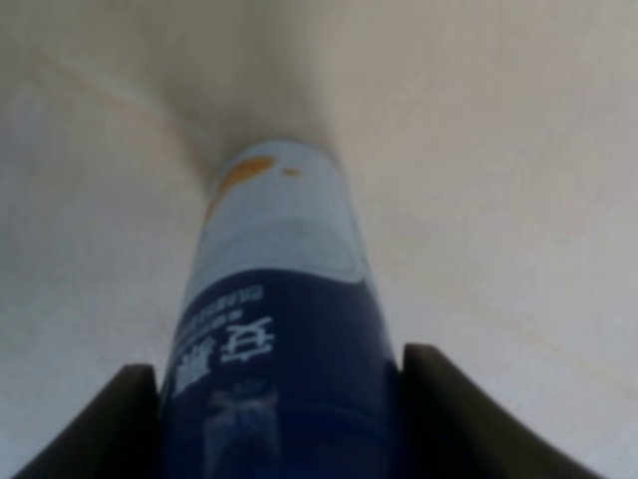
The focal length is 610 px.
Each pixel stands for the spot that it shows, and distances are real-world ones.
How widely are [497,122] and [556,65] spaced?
1.03 inches

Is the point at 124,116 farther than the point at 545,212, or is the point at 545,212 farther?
the point at 545,212

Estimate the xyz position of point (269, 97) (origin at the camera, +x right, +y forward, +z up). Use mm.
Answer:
(-19, 212, 54)

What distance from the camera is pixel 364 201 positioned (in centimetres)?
23.1

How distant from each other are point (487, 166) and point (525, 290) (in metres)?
0.058

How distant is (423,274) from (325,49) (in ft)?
0.312

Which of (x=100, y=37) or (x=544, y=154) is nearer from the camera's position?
(x=100, y=37)

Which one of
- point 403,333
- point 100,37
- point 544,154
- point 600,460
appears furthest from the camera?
point 600,460

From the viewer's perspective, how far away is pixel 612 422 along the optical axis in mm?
285

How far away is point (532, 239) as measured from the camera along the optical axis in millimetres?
241

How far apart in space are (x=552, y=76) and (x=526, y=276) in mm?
79

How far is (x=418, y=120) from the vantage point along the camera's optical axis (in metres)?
0.218

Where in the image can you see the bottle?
[284,330]

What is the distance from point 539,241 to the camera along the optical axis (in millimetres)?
242

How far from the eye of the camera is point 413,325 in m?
0.257

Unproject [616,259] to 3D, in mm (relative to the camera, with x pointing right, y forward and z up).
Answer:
(117, 247, -3)

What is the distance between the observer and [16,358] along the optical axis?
0.254 m

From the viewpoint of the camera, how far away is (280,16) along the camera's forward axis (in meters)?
0.201
